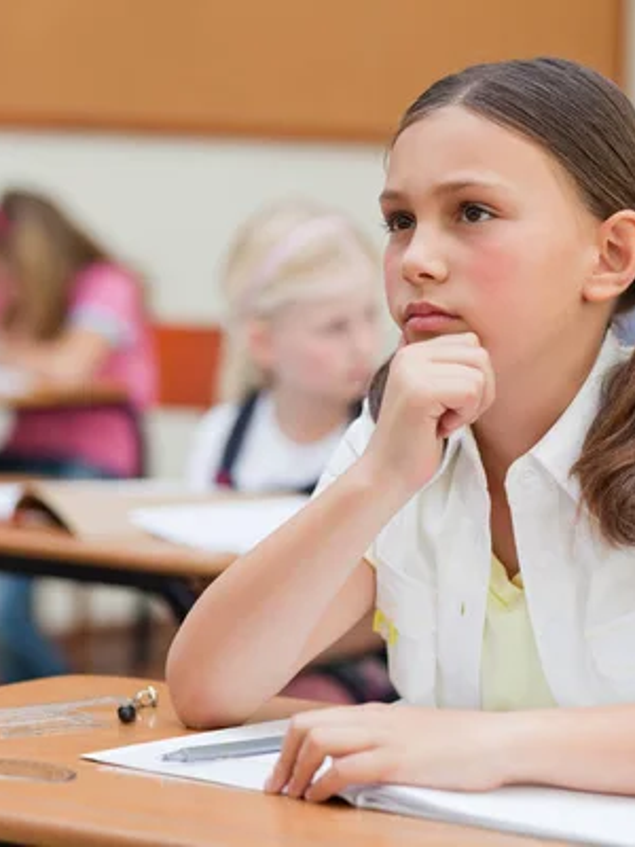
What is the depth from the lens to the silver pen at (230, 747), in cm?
238.3
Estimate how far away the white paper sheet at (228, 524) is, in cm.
444.6
